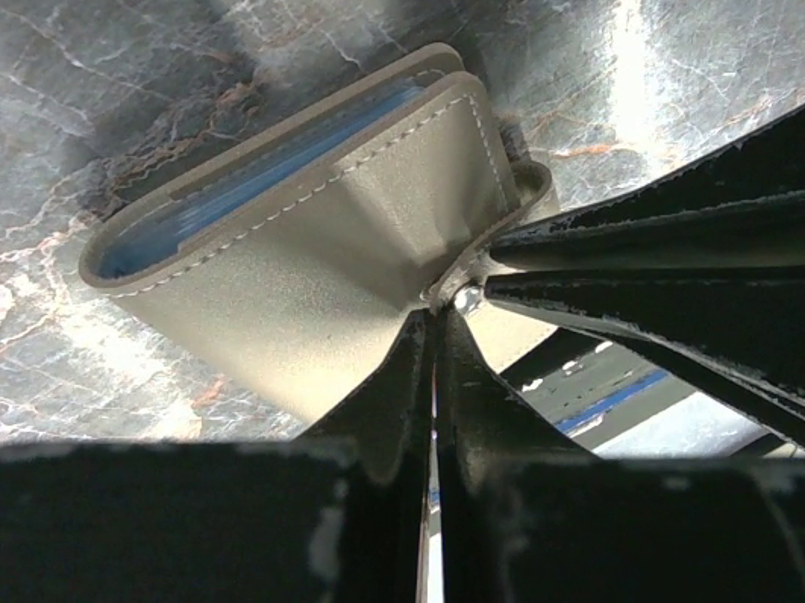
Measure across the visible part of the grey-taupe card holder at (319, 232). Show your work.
Physical size ≈ 7.6 cm
Edge pixels: (184, 346), (479, 83)
Apparent size = √((479 - 184)² + (346 - 83)²) = 395 px
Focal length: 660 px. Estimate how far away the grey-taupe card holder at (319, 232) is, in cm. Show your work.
Depth = focal length × physical size / apparent size = 660 × 7.6 / 395 = 12.7 cm
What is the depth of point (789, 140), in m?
0.09
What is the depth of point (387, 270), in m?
0.14
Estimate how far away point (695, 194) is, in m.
0.10
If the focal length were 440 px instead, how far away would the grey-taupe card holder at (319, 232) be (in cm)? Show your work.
Depth = focal length × physical size / apparent size = 440 × 7.6 / 395 = 8.5 cm
